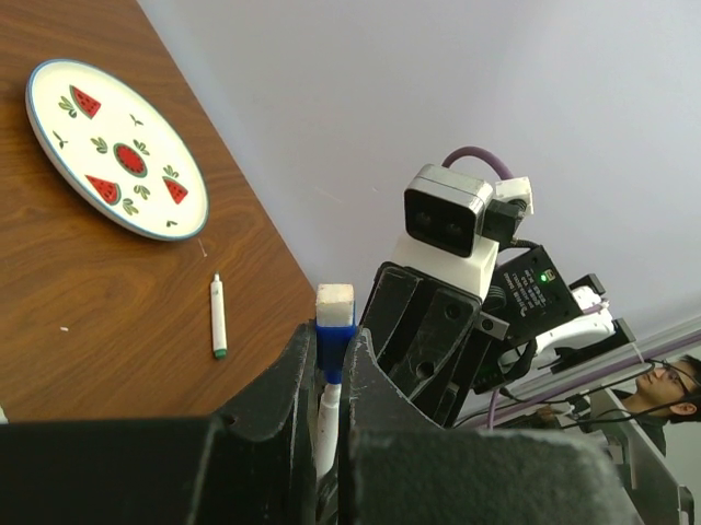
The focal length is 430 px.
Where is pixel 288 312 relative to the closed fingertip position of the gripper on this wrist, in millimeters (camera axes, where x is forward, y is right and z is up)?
(474, -92, -43)

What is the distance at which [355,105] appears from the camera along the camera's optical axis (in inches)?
28.00

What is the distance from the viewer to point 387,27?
672 mm

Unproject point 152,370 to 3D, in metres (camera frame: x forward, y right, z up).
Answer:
(0.358, -0.173, -0.088)

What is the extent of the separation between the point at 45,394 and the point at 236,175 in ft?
1.53

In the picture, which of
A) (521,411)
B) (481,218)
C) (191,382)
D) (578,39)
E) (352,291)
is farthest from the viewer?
(521,411)

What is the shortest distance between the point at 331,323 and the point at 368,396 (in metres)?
0.05

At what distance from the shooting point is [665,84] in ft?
2.02

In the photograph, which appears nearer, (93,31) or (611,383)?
(93,31)

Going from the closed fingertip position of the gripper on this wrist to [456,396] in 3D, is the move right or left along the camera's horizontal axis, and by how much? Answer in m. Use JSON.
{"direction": "right", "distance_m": 0.063}

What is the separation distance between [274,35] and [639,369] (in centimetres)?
81.8

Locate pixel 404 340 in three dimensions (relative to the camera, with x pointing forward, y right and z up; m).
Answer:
(0.225, 0.025, -0.039)

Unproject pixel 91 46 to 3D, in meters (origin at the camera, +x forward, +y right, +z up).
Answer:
(0.500, -0.315, 0.260)

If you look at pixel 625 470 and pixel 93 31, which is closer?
pixel 93 31

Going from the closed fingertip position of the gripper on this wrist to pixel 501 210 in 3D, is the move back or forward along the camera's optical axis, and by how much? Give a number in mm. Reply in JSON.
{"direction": "forward", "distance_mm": 68}

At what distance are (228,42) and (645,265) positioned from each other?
78.8cm

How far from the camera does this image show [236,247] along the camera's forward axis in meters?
0.57

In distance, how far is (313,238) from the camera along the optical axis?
781mm

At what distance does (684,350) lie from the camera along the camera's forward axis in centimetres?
68.0

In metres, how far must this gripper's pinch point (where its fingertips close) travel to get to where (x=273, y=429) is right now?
0.08

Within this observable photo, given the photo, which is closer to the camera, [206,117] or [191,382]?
[191,382]

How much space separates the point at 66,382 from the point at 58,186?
17.3 cm

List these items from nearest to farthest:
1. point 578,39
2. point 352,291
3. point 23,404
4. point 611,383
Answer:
point 352,291 < point 23,404 < point 578,39 < point 611,383

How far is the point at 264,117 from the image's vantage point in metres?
0.74

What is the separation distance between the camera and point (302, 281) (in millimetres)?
718

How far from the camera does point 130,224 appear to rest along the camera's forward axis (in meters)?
0.39
